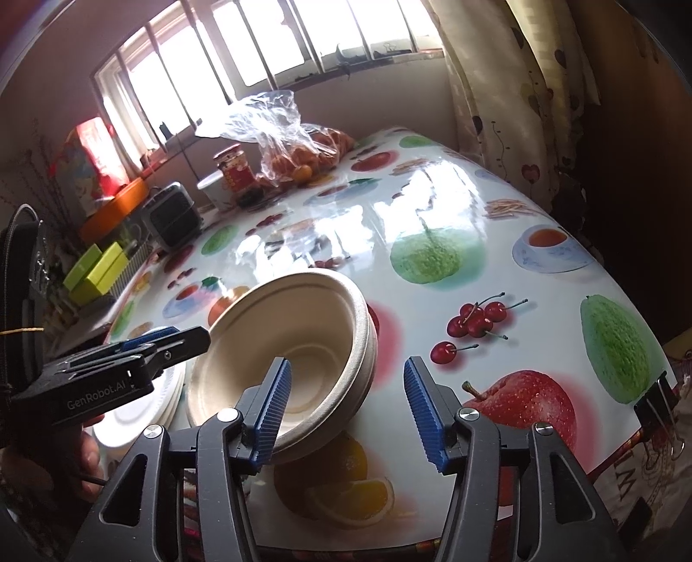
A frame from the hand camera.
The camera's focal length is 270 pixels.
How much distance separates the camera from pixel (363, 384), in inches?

about 4.5in

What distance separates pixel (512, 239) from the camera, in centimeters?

about 21.6cm

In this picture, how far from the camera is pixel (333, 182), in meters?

about 0.459m

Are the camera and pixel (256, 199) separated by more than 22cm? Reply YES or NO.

YES

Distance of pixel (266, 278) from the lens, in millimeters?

about 308mm

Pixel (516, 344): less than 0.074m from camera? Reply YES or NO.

NO

